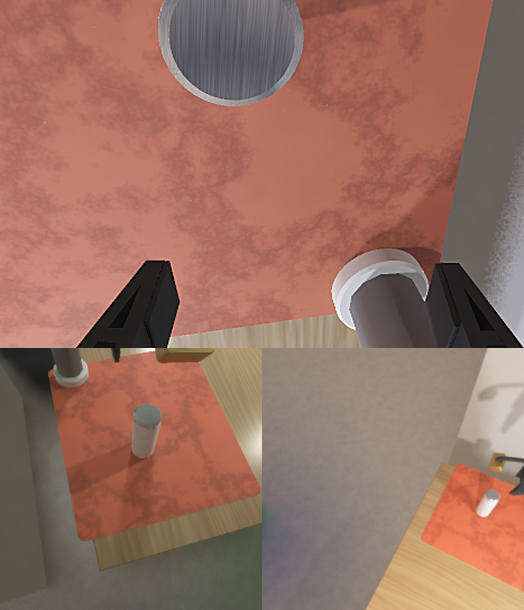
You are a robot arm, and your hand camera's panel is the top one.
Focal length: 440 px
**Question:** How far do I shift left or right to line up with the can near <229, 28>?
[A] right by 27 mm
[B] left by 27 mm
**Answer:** [B] left by 27 mm

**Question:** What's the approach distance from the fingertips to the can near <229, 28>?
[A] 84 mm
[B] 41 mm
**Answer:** [A] 84 mm

